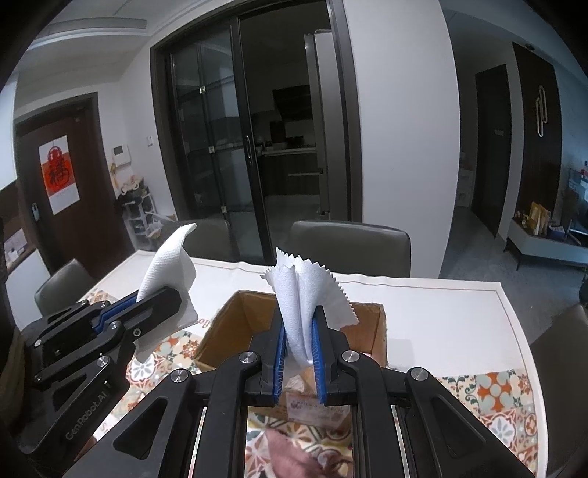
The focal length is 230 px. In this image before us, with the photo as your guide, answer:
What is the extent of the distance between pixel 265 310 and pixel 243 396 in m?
0.30

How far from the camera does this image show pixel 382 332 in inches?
10.31

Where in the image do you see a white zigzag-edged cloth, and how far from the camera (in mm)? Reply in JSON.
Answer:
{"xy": [305, 294], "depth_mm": 109}

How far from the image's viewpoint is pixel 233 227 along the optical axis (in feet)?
6.13

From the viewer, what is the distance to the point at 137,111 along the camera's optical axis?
1.34 metres

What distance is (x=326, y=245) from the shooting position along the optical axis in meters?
0.64

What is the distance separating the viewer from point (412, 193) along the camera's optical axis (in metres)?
1.16

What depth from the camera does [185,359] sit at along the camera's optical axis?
40.1cm

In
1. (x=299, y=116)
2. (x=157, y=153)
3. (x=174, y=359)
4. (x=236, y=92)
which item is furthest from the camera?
(x=299, y=116)

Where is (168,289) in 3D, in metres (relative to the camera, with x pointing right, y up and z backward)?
(-0.078, -0.022, -0.120)

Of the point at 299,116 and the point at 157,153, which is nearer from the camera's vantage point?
the point at 157,153

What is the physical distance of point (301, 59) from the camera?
2.41m

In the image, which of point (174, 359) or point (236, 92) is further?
point (236, 92)

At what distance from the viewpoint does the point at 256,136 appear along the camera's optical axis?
3448mm

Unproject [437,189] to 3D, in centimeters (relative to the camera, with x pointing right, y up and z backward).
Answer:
(80.8, 37.0, -109.2)

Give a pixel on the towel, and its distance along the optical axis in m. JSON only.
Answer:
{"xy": [169, 272], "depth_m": 0.124}

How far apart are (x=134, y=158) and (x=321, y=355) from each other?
240.7cm

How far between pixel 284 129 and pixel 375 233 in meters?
3.33

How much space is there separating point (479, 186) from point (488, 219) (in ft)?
1.81
